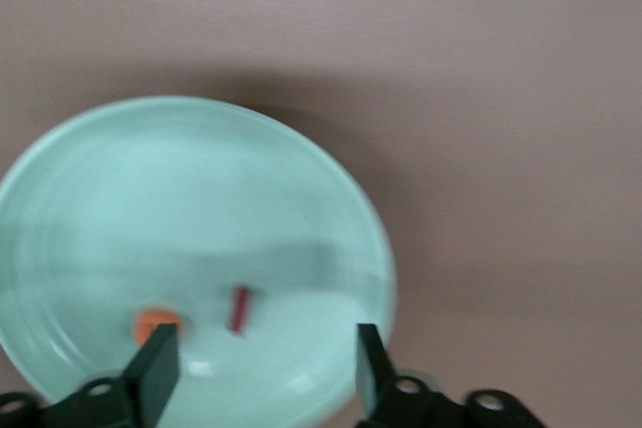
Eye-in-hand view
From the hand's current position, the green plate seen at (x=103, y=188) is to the left.
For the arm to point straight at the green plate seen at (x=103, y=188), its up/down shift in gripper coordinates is 0.054 metres up.
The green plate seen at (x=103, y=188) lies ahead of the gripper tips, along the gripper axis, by 0.049 metres.
